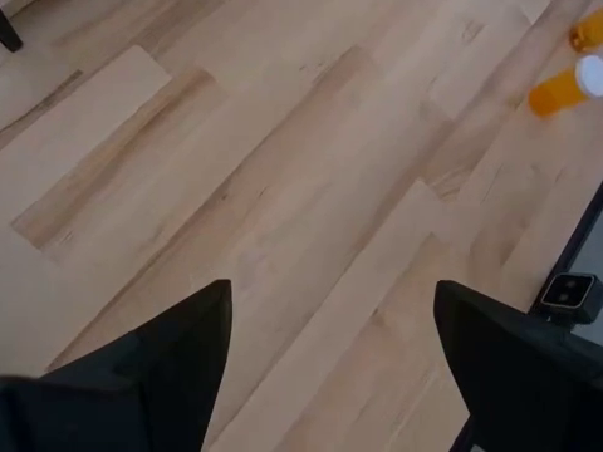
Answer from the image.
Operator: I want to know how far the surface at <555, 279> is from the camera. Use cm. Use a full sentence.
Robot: In camera coordinates, the surface at <555, 279> has a depth of 44.4 cm.
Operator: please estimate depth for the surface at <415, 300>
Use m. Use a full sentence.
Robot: The camera sees the surface at <415, 300> at a depth of 0.403 m.
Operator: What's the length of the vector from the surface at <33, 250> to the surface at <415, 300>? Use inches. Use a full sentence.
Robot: The vector from the surface at <33, 250> to the surface at <415, 300> has a length of 13.2 in.
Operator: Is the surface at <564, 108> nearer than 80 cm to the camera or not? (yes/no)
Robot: Yes
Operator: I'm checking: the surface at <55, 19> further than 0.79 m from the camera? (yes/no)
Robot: No
